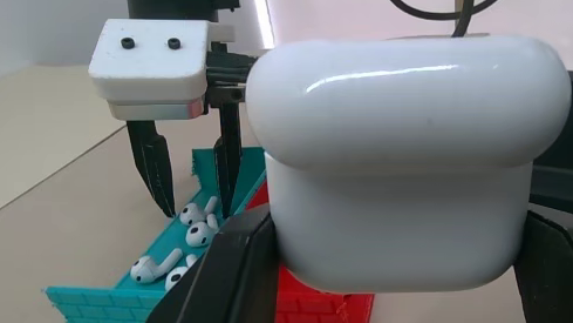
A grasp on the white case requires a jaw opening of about 45 millimetres.
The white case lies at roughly 71 millimetres from the camera.
